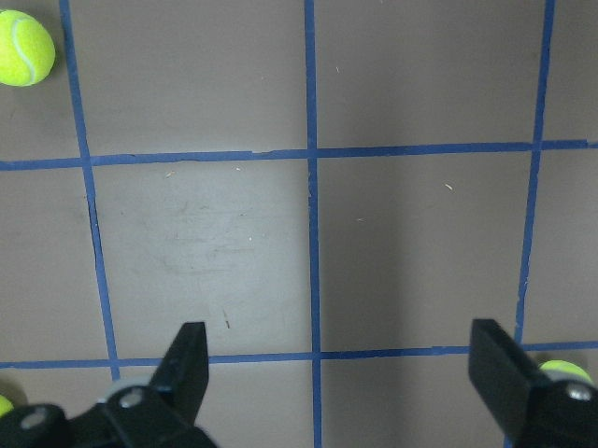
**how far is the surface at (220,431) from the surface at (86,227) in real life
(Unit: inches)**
11.6 in.

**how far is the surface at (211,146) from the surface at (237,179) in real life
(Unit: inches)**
1.7 in.

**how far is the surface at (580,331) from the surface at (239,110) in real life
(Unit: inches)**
18.5 in.

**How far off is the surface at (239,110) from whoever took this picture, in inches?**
17.8 in.

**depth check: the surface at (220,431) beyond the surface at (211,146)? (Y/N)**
Y.

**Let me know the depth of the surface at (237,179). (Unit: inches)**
18.5 in.

